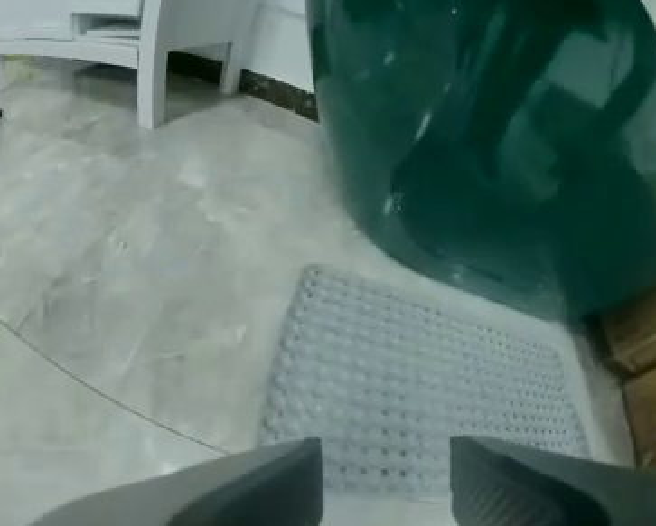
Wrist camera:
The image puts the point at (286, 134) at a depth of 82 centimetres.
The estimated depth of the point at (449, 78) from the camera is 29 centimetres.
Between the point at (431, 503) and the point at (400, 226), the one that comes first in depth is the point at (431, 503).
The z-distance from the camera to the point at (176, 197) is 52 centimetres.
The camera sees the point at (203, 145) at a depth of 67 centimetres.
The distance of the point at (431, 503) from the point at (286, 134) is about 93 centimetres.
